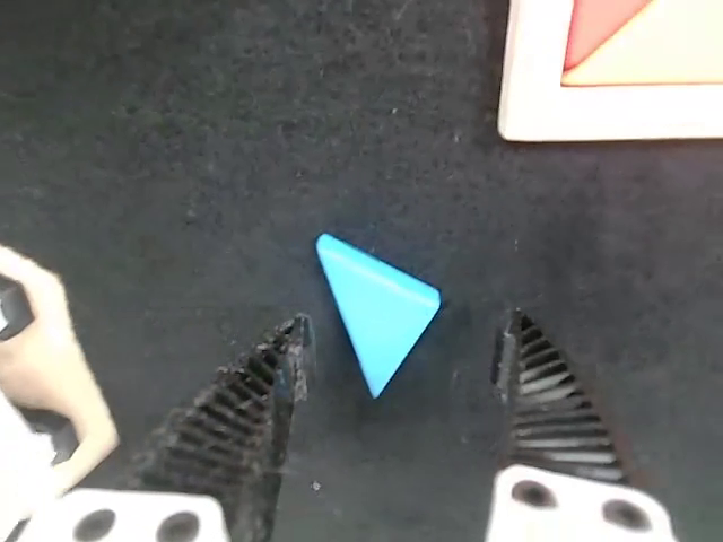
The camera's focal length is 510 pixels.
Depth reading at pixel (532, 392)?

Pixel (532, 392) sits about 9.9cm away.

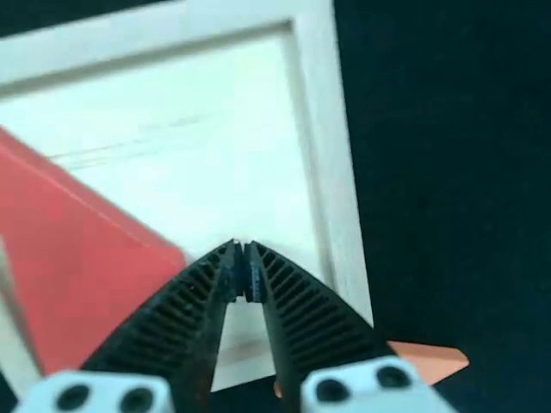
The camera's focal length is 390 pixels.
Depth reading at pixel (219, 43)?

Pixel (219, 43) sits about 10.4cm away.

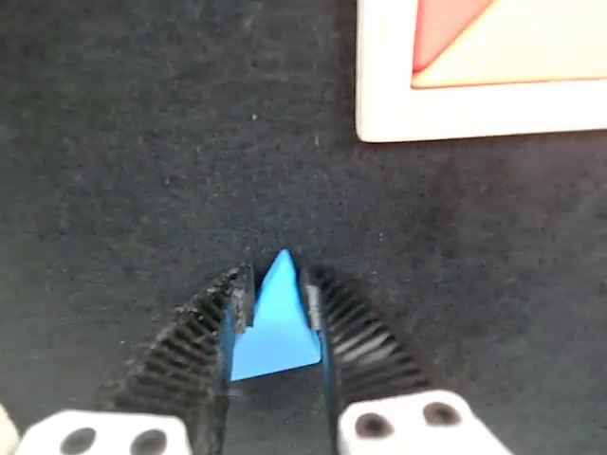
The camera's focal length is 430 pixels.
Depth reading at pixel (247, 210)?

Pixel (247, 210) sits about 10.9cm away.

